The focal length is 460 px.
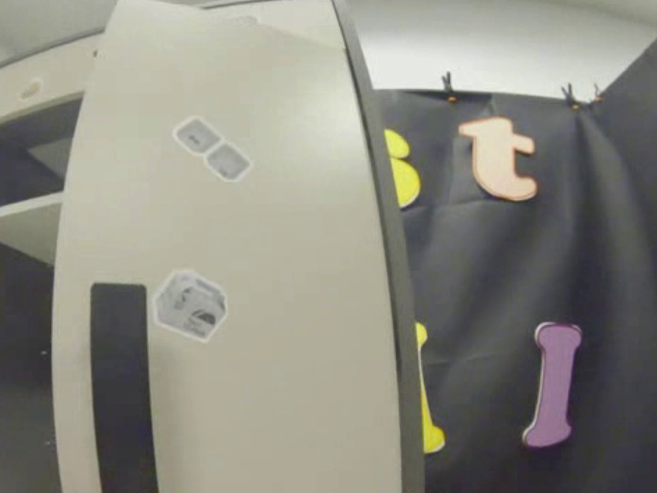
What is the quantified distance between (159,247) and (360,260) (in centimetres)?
15.9

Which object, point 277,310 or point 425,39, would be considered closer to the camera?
point 277,310

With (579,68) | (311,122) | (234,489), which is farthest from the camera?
(579,68)

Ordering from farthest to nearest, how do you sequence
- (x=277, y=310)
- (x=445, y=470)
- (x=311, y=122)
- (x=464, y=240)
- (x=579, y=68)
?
(x=579, y=68)
(x=464, y=240)
(x=445, y=470)
(x=311, y=122)
(x=277, y=310)

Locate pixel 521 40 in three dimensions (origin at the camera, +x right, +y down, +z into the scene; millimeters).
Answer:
(646, -807, 1239)

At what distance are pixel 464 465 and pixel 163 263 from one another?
2.485 feet

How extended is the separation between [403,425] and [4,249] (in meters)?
0.56

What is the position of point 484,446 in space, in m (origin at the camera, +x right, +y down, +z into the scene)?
(0.322, 0.426, 0.757)

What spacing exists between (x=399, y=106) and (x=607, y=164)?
1.831ft

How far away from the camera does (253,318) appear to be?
30.9cm

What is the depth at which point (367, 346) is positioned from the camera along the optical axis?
1.104ft

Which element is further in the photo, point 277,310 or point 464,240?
point 464,240

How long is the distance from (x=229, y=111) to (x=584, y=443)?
943 millimetres

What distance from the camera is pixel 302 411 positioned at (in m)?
0.30

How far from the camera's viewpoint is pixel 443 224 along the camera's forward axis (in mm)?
931

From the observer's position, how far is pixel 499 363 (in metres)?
0.81

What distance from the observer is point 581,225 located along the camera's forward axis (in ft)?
2.98

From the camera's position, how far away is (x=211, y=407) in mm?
274

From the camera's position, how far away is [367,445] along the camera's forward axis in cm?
30.5

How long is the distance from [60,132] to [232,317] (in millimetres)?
443

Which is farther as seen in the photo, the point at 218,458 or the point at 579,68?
the point at 579,68

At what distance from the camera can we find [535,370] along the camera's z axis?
801mm

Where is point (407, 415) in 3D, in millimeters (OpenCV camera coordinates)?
(66, 148, 323)
